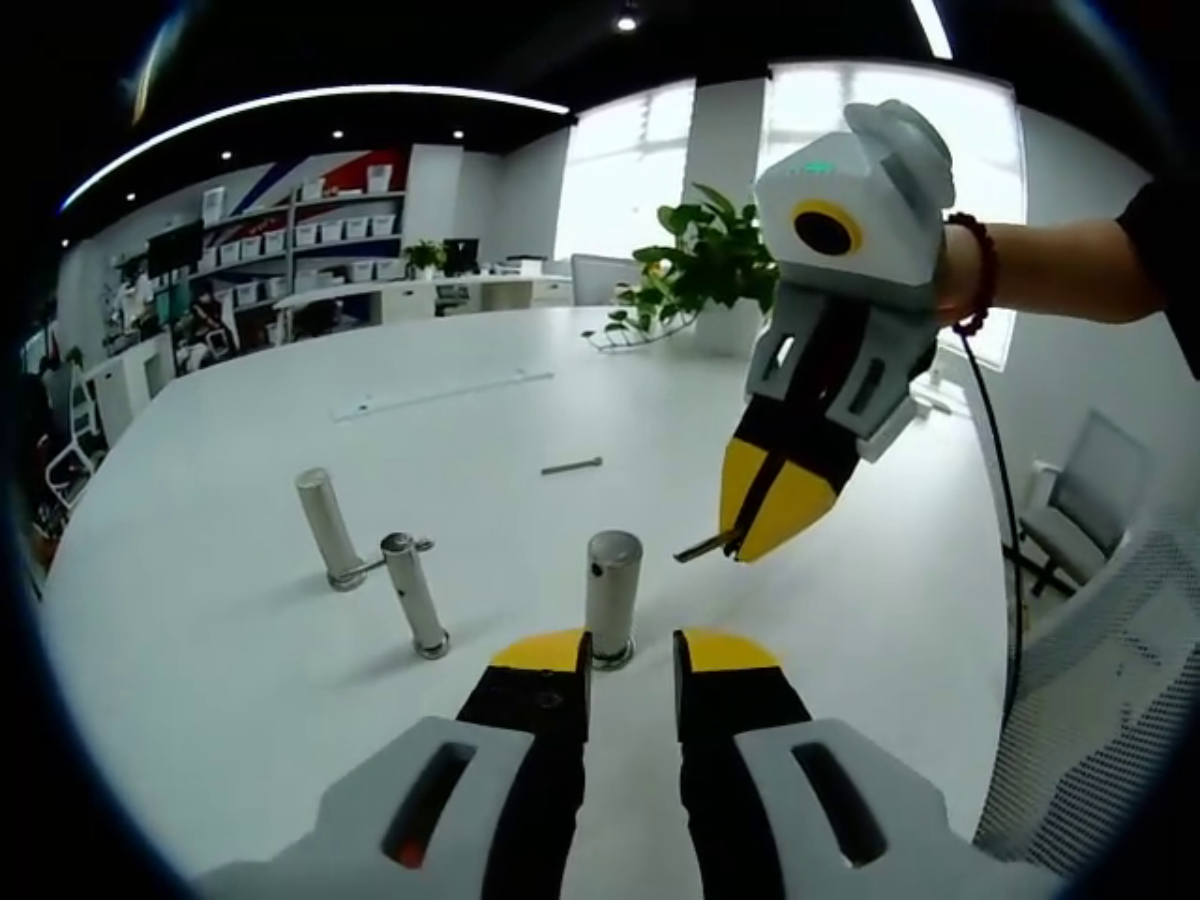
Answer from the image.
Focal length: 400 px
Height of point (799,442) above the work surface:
10.2 centimeters
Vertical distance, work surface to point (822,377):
12.6 centimeters
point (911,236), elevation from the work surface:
19.2 centimeters
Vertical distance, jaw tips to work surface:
5.4 centimeters
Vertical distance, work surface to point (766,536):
6.9 centimeters
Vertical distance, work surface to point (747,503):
7.3 centimeters
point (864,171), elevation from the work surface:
20.8 centimeters
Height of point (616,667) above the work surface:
0.0 centimeters
